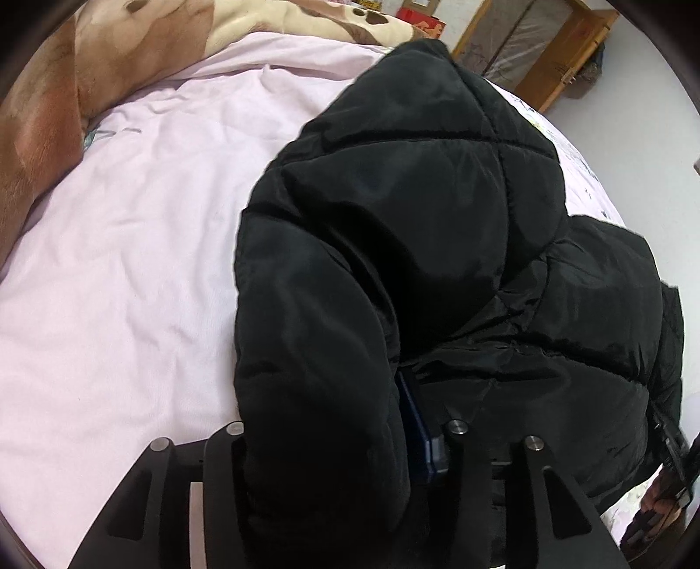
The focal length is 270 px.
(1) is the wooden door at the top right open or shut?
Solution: It looks open.
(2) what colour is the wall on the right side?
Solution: The wall is a whitish grey.
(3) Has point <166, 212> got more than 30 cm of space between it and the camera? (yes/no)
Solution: No.
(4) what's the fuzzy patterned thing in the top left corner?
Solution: A fleecy blanket
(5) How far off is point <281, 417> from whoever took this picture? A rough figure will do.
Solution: 6 cm.
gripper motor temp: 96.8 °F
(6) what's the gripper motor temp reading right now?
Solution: The gripper motor temp is 96.8 °F.
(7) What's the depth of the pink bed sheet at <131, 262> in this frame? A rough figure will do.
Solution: 18 cm.
